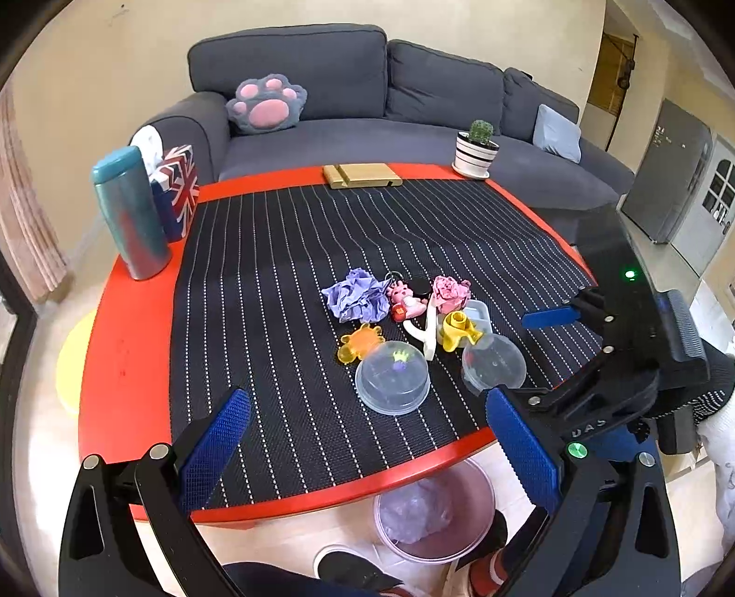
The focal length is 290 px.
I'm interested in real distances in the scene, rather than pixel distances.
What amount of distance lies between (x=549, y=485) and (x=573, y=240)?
1.729m

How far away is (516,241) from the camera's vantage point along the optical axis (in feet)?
1.317

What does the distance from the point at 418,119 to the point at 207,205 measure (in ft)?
3.445

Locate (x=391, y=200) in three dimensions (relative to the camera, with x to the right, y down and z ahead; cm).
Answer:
(3.9, -15.7, 44.2)

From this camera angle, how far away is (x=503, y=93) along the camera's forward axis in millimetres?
1081

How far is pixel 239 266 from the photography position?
0.987 ft

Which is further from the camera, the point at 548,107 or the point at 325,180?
the point at 548,107

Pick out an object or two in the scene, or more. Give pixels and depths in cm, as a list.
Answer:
- plastic liner [433,512]: 47.2 cm

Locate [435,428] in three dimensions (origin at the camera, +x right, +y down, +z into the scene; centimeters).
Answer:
(5.3, 10.1, 20.2)

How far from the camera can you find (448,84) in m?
0.991

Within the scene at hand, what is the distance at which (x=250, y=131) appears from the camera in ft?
2.634

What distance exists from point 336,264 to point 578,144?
6.240 feet

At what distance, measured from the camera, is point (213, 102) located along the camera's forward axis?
0.647m

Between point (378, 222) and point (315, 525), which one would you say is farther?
point (315, 525)

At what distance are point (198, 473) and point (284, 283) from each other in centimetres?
23.9

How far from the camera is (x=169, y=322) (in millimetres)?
244

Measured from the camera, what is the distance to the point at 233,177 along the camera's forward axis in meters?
0.561

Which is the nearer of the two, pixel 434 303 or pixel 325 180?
pixel 434 303
